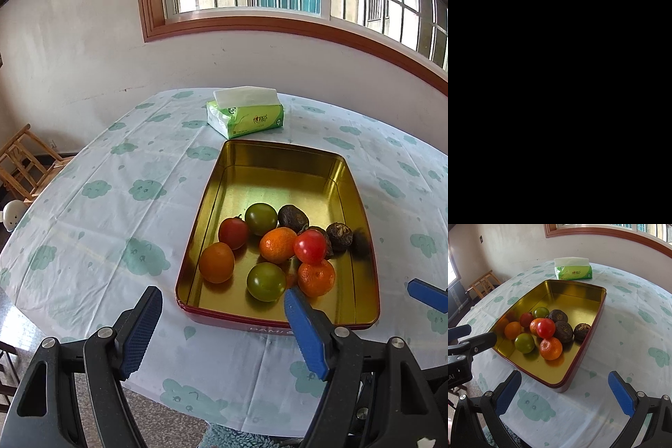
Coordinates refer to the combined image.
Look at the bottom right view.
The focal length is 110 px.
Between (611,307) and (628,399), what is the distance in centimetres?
23.8

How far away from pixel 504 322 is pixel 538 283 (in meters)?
0.26

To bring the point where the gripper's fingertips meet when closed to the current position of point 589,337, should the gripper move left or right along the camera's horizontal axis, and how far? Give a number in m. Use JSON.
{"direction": "right", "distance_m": 0.034}

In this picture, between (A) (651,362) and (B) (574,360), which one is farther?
(A) (651,362)

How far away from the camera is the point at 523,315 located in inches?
8.65

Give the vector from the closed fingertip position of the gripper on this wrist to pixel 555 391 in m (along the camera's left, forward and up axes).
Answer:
(0.014, 0.017, -0.041)

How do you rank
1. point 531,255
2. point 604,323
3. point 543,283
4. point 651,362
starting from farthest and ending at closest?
point 531,255
point 543,283
point 604,323
point 651,362

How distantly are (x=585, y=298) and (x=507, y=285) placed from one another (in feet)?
1.38

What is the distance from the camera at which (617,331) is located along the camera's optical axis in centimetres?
19.9

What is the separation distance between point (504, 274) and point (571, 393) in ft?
7.15

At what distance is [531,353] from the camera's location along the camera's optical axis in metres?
0.19

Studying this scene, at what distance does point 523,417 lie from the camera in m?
0.12

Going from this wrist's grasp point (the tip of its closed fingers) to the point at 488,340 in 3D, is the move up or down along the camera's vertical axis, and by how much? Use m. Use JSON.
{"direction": "up", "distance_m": 0.038}

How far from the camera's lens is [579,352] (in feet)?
0.42

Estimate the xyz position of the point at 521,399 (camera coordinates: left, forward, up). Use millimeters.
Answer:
(65, 143, -102)

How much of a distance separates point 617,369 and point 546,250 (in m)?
1.17

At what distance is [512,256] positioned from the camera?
1.11 meters

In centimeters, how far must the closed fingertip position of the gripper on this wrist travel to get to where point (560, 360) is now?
5.1

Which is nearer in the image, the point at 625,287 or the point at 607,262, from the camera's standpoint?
the point at 625,287

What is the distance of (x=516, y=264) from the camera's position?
3.910 feet

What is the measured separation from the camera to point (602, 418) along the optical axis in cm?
10.9

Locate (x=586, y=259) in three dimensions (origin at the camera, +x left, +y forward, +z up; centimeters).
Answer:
(-9.8, 31.8, 29.5)

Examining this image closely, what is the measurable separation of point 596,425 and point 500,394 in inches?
5.31

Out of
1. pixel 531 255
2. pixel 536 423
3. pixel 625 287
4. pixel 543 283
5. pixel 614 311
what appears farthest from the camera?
pixel 531 255

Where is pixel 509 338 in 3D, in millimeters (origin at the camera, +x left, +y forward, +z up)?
(107, 205, -4)

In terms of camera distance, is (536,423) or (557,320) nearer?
(536,423)

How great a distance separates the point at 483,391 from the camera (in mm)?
154
